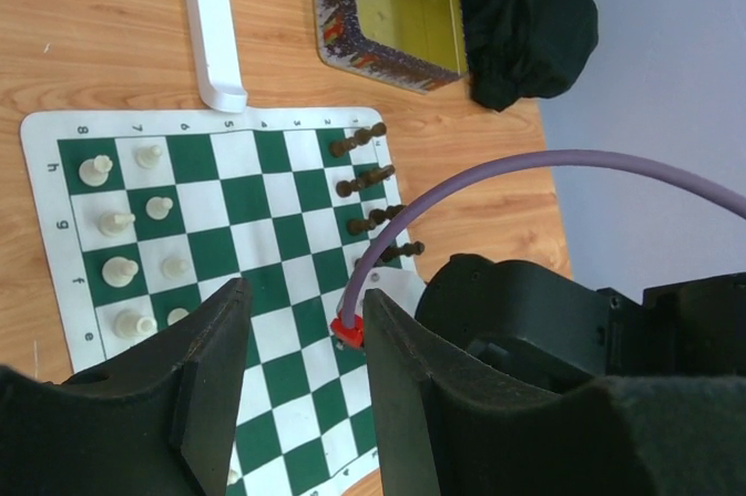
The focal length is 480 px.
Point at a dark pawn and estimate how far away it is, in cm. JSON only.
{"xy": [339, 146], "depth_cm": 44.6}
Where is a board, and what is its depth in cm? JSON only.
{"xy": [248, 172], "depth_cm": 39.2}
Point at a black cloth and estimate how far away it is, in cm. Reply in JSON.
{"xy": [529, 8], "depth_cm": 55.5}
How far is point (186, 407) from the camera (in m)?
0.075
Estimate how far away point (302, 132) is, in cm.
43.4
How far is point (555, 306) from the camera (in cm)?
19.8
